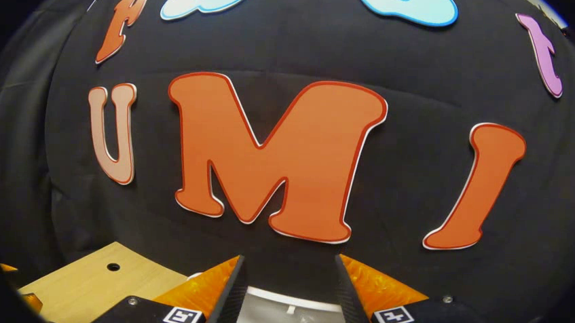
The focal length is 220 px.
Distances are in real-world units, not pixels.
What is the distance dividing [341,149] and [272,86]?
0.14 meters

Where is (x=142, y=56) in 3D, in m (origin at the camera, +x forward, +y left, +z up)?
(0.314, 0.289, 0.240)

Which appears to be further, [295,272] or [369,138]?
[295,272]

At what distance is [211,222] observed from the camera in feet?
1.28

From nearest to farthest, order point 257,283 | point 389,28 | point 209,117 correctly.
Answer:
point 389,28, point 209,117, point 257,283

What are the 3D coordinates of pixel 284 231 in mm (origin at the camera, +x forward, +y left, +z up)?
(351, 6, -135)

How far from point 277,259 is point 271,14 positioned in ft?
1.59

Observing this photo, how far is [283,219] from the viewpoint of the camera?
34.1 cm

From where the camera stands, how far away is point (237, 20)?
26.3 centimetres

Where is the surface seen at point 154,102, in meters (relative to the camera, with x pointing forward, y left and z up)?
(0.335, 0.246, 0.125)

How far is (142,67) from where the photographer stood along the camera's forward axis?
321 mm

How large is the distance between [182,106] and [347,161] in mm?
276

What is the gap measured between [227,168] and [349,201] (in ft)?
0.65

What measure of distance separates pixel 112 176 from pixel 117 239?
0.35 meters

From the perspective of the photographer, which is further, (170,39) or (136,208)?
(136,208)

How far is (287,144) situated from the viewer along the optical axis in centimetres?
29.9

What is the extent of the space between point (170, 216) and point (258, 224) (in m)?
0.22

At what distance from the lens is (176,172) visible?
1.204ft

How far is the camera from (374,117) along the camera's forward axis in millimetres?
268

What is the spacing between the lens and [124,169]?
411 millimetres

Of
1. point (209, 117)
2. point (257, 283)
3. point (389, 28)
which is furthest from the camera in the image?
point (257, 283)

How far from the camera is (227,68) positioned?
29.0cm
